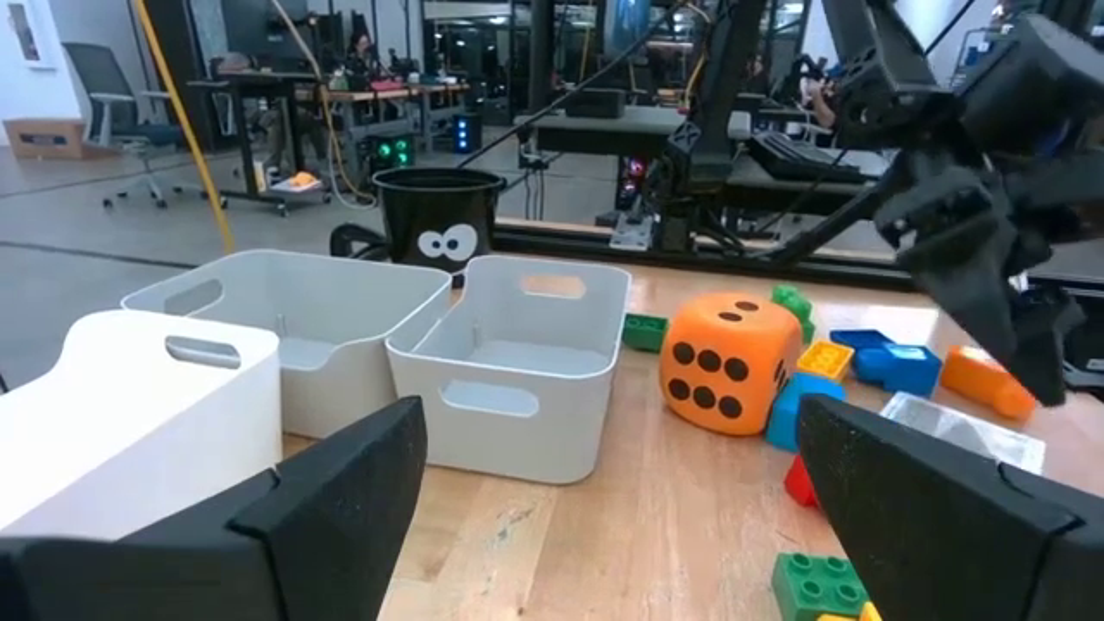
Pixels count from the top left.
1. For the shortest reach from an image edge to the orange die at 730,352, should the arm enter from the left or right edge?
Right
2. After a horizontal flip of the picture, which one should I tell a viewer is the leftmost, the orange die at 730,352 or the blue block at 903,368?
The blue block
